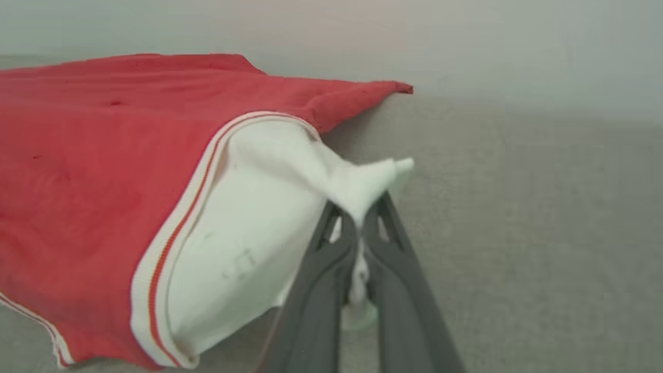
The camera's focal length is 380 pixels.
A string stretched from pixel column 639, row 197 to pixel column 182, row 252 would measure 270 mm.
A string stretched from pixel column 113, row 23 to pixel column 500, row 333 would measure 698 mm.
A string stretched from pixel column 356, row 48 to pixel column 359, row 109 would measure 227 mm.
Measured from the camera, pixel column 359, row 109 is 321 mm away.
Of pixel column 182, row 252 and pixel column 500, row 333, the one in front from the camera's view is pixel column 182, row 252.
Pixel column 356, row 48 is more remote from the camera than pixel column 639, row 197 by 283 mm.
